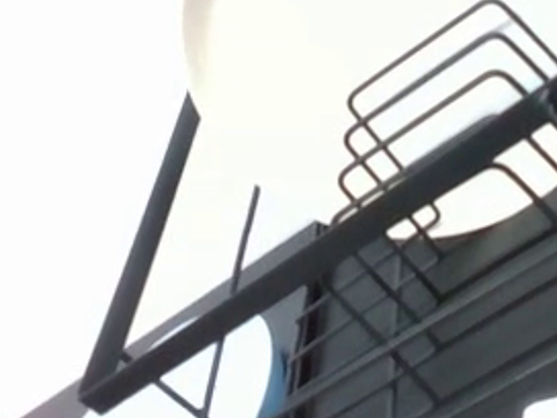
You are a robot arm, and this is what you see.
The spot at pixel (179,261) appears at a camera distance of 80 centimeters.
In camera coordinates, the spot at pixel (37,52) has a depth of 73 centimeters.
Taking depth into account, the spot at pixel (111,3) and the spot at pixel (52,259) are 19 centimeters apart.
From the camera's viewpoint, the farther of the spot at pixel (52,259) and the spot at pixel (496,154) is the spot at pixel (52,259).
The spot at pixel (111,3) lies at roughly 71 centimeters from the camera.
